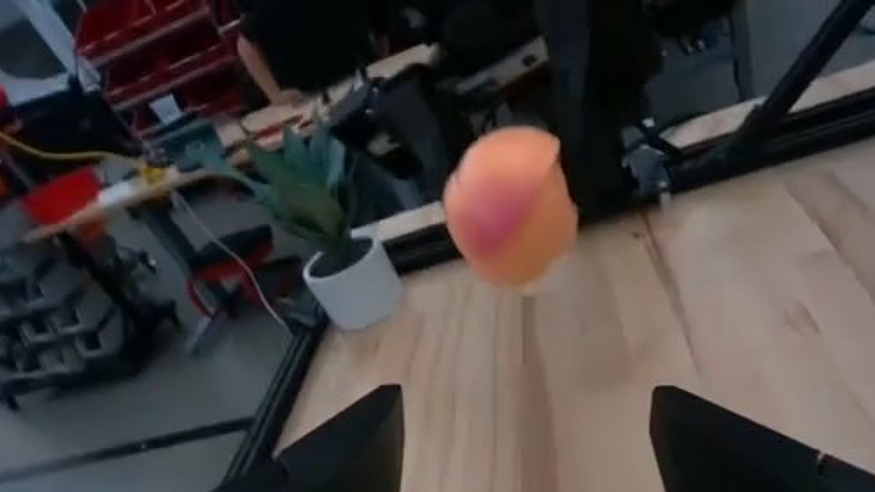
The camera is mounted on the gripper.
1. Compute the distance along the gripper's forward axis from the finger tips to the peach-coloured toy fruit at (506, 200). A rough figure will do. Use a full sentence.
Depth-wise, along the approach, the peach-coloured toy fruit at (506, 200) lies in front of the fingers by 9 centimeters.
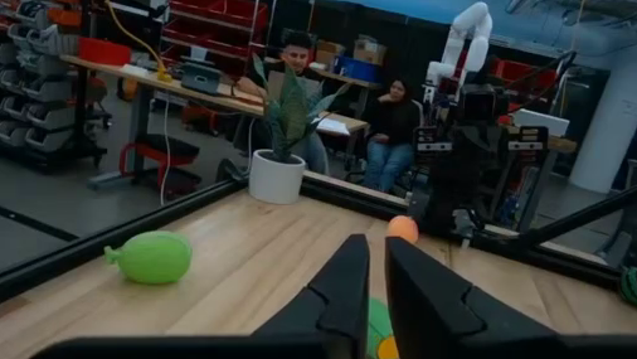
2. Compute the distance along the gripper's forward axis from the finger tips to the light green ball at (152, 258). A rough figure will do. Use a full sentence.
Depth-wise, along the approach, the light green ball at (152, 258) lies in front of the fingers by 26 centimeters.
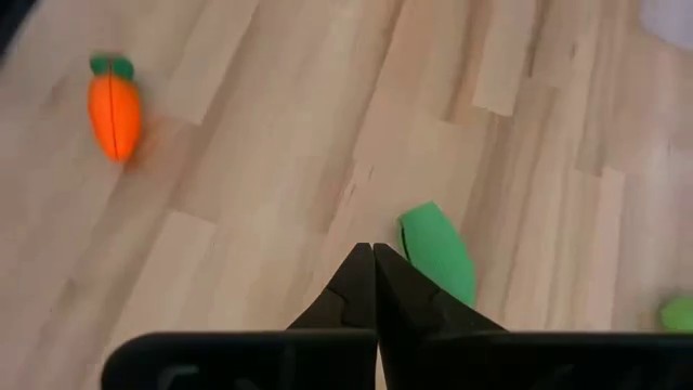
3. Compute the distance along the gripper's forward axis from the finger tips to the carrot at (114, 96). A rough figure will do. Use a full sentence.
Depth-wise, along the approach, the carrot at (114, 96) lies in front of the fingers by 19 centimeters.
